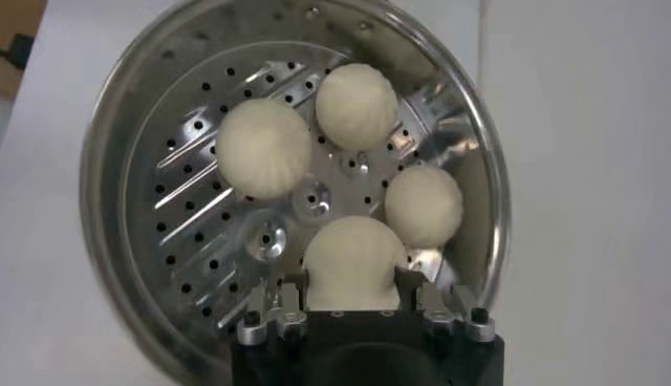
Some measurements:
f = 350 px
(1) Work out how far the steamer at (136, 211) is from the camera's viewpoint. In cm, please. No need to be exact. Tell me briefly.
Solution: Maybe 24 cm.
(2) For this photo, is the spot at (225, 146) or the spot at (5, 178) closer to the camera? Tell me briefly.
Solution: The spot at (225, 146) is the nearer one.
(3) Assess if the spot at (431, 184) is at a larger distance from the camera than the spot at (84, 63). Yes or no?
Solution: no
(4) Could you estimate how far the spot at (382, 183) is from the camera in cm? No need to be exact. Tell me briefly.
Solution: 32 cm from the camera.
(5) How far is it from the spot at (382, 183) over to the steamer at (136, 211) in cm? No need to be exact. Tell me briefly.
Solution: My estimate is 20 cm.
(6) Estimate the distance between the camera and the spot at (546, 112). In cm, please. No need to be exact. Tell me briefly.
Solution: It's about 49 cm away.
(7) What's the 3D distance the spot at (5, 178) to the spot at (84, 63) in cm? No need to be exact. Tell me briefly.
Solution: About 15 cm.
